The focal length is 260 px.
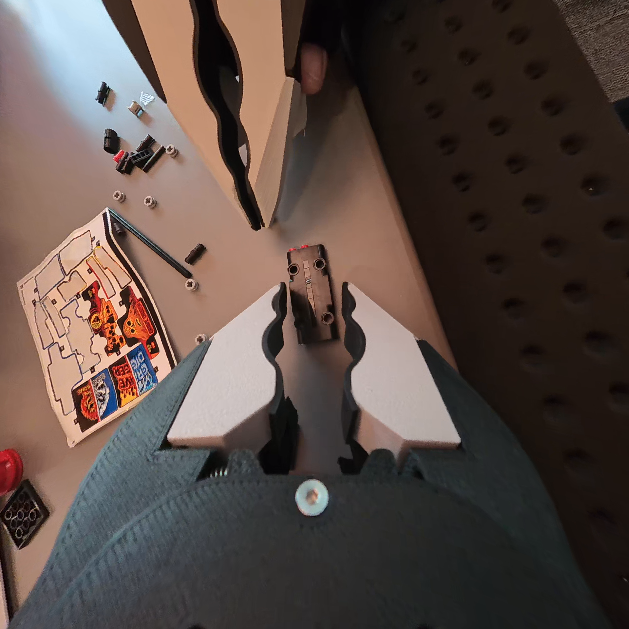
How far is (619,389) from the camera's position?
105 mm

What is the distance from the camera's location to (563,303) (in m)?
0.113

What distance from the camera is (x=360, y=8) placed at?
0.511ft

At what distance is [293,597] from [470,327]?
0.121 meters

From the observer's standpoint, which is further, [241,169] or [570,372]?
[241,169]

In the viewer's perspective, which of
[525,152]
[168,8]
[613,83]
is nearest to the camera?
[168,8]

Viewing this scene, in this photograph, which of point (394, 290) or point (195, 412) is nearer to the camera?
point (195, 412)

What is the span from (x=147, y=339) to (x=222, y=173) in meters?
0.124

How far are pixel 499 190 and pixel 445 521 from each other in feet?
0.455

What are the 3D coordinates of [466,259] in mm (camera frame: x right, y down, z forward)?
(72, -26, 125)

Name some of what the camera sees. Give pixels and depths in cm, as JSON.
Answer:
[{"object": "grey desk", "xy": [211, 245], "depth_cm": 18.0}, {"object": "black lego block", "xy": [312, 295], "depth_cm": 15.3}]

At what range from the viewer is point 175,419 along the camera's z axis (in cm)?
6.7

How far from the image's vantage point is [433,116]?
0.451ft

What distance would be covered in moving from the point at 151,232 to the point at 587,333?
25.6 centimetres

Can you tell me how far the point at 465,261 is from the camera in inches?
4.95

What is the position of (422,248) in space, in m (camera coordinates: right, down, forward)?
(0.058, -0.035, 0.141)

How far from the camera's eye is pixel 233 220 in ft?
0.586

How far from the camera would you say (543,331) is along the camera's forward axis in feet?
0.373
